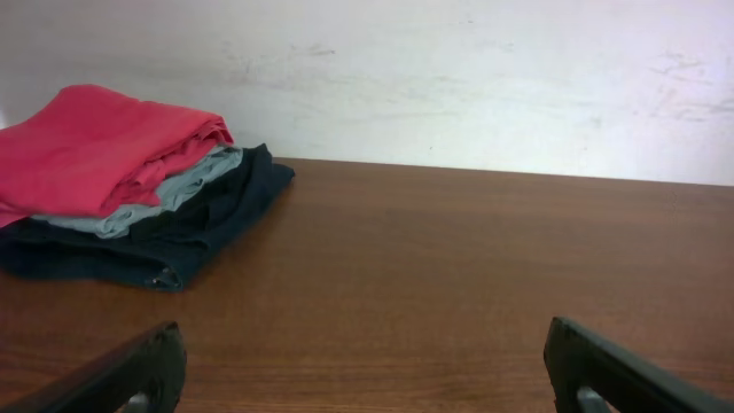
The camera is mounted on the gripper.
In the picture, would the pale grey garment at 181,185 be moved right or left to get to the wrinkled cloth at 47,251?
a: left
b: right
a
which way does the wrinkled cloth at 47,251 move in the image to get to the pale grey garment at 181,185, up or down?
a: up
b: down
a
